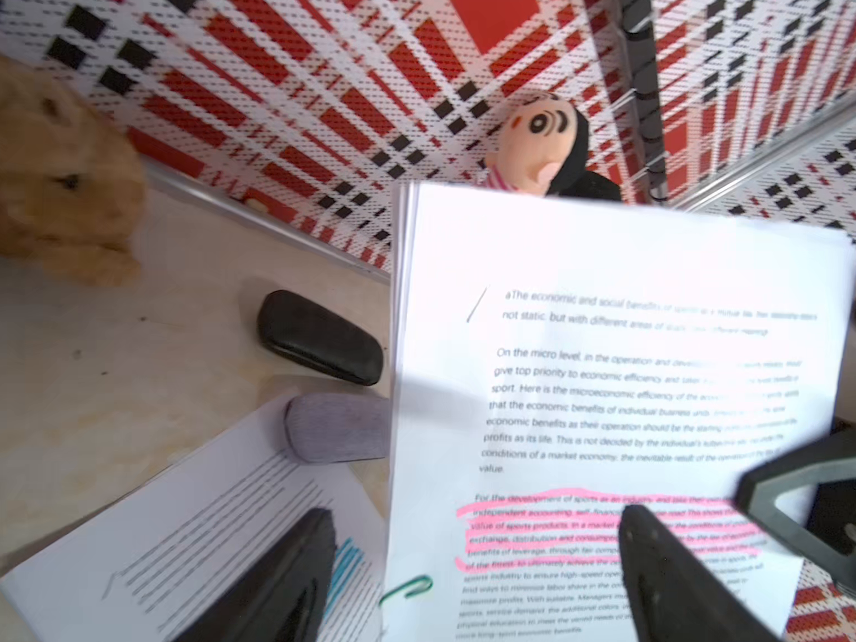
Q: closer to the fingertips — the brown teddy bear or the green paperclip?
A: green paperclip
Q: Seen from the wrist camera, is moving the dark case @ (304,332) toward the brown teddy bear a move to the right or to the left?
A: left
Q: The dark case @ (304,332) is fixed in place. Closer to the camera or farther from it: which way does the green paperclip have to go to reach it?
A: farther
